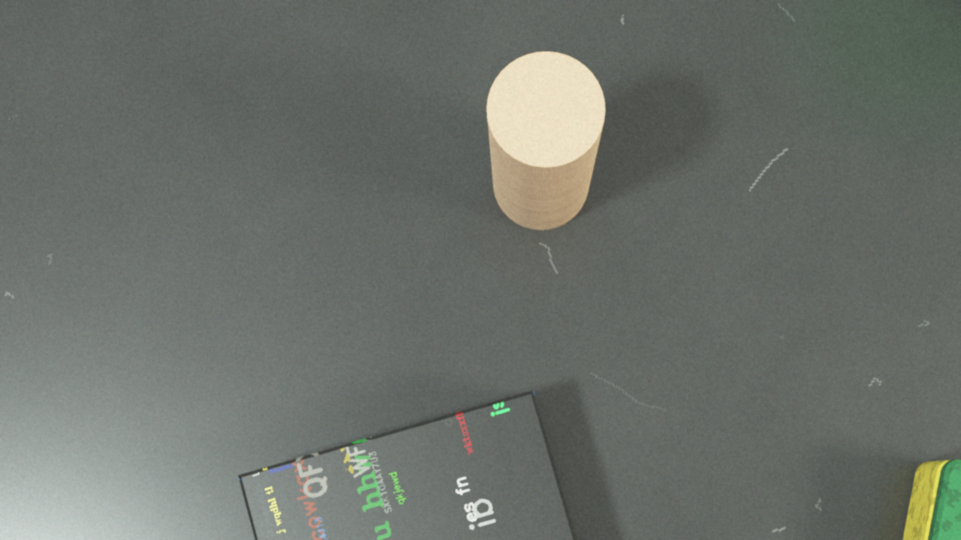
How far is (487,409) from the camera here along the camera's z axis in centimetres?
37.9

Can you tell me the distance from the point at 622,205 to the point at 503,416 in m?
0.067

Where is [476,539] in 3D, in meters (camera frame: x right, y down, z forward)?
(-0.001, 0.061, 0.375)

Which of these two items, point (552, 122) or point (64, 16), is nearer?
point (552, 122)

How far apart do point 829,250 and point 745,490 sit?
6.2cm

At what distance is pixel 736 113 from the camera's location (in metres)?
0.416

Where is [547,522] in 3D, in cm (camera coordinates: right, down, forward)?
(1.5, 5.7, 37.5)

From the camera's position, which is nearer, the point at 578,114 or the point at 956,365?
the point at 578,114

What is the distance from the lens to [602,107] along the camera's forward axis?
33.5 cm

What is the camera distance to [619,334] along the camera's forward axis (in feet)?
1.343

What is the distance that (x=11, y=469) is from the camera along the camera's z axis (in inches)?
16.08

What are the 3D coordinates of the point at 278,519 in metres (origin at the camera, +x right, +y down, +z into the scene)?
(-0.046, 0.056, 0.377)

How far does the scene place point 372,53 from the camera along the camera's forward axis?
1.379ft

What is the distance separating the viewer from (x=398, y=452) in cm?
37.8

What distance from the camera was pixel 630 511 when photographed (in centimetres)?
40.4

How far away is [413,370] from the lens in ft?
1.343

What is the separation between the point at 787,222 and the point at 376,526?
0.414ft

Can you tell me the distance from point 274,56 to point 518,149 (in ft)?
0.357

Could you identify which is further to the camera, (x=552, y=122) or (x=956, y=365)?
(x=956, y=365)

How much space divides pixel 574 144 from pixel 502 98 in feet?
0.056
